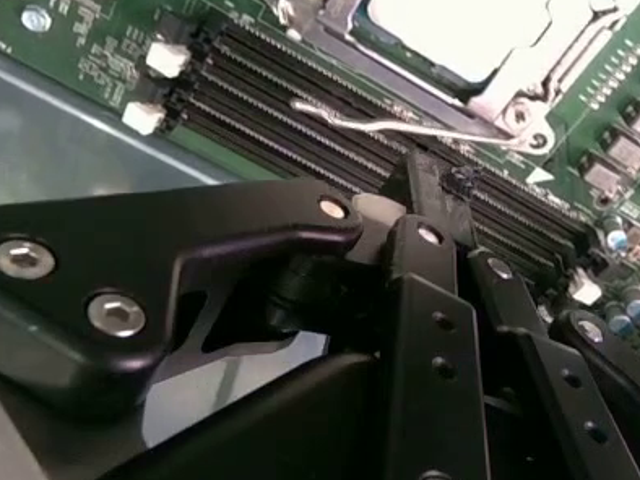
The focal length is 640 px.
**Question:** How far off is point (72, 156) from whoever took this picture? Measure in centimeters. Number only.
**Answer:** 19.0

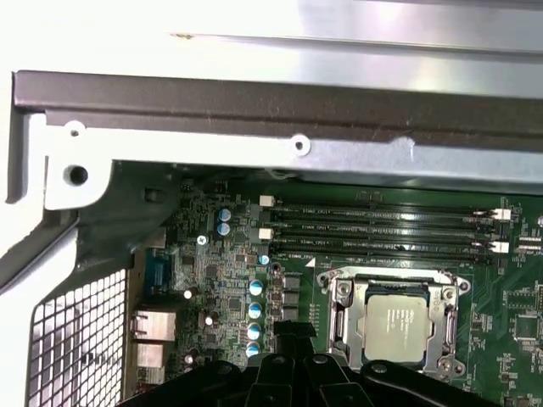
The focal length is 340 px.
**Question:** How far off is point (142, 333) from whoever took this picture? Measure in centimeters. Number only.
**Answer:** 19.3

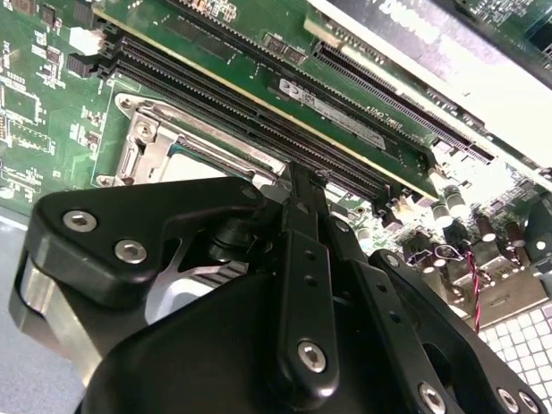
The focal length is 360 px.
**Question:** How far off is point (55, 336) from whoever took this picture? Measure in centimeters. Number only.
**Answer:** 7.6

